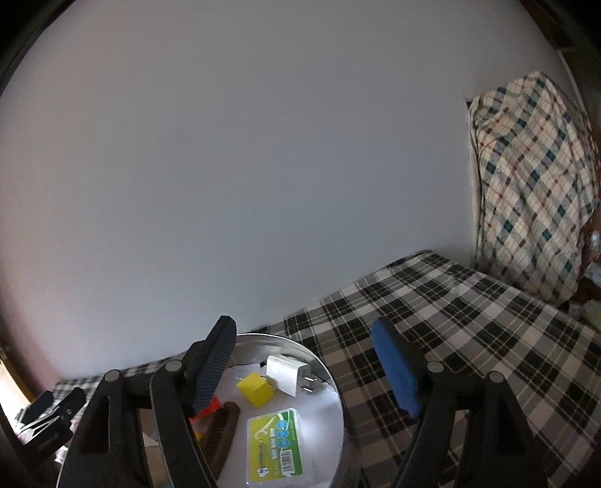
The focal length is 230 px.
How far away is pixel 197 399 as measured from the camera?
0.06 m

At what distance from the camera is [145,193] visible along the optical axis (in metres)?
0.30

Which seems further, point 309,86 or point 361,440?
point 309,86

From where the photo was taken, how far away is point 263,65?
0.27 metres

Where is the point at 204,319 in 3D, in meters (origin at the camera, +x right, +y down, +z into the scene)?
(-0.176, 0.109, 0.377)

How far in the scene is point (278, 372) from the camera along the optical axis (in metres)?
0.23

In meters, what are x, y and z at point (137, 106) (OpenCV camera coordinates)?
(-0.279, -0.258, 0.248)

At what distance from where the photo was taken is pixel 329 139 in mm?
331

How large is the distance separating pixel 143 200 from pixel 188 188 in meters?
0.09

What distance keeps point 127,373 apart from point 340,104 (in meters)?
0.67

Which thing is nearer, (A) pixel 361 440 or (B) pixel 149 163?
(A) pixel 361 440

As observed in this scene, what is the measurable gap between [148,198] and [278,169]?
22.0cm

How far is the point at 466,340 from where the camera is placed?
19.8 cm

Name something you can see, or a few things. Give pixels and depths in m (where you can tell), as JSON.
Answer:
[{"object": "brown comb", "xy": [222, 432], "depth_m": 0.175}, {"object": "plaid pillow", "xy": [533, 188]}, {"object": "tin", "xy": [301, 347], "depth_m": 0.214}, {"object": "green-labelled plastic box", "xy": [276, 447], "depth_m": 0.140}, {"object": "charger", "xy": [287, 377], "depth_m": 0.215}, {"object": "yellow block", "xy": [257, 390], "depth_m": 0.215}]

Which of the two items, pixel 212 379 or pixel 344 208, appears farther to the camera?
pixel 344 208

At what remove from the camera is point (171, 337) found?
1.228ft

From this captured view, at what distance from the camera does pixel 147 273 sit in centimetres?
33.7

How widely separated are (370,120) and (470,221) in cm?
32.9
